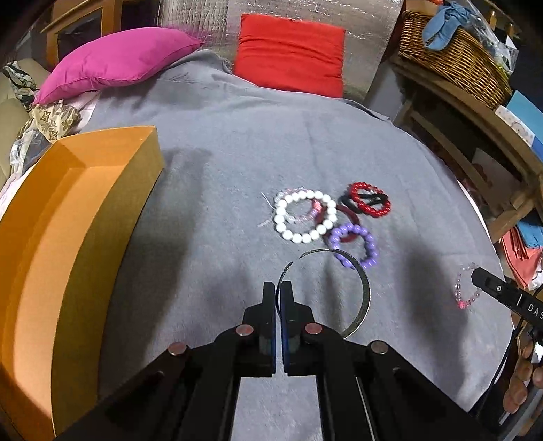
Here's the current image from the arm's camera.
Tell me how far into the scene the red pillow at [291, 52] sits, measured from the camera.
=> 58.8 centimetres
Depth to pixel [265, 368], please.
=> 6.3 centimetres
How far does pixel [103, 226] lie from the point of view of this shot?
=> 13.4 centimetres
